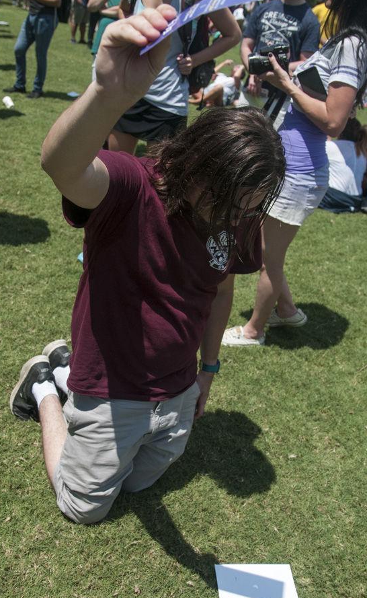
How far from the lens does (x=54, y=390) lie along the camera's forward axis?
2.63 meters

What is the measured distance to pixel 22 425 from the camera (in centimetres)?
268

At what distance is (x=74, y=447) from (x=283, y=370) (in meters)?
1.72

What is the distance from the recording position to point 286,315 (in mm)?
3857

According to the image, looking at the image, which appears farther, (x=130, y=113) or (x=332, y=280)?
(x=332, y=280)

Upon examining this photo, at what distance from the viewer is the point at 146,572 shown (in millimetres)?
2177

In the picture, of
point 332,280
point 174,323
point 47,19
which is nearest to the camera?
point 174,323

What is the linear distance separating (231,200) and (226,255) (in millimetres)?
442

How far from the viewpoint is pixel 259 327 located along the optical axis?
11.8 ft

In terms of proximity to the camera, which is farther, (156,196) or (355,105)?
(355,105)

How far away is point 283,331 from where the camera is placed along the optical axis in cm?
395

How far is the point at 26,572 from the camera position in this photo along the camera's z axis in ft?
6.82

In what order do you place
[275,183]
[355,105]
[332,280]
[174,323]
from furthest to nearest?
[332,280] > [355,105] > [174,323] > [275,183]

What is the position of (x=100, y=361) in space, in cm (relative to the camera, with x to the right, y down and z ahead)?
(-30, 23, 199)

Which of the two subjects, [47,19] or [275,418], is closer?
[275,418]

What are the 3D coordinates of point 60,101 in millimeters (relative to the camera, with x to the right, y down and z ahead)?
(-1902, -3047, 8427)

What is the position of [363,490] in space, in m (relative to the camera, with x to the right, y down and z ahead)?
(0.90, 0.96, 2.75)

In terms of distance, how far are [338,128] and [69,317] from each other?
1.96 meters

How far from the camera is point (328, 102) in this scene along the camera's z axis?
2.75m

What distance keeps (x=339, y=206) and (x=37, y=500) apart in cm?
531

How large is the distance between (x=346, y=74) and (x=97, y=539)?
241 centimetres

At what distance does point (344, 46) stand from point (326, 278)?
248 cm

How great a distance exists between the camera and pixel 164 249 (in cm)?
182
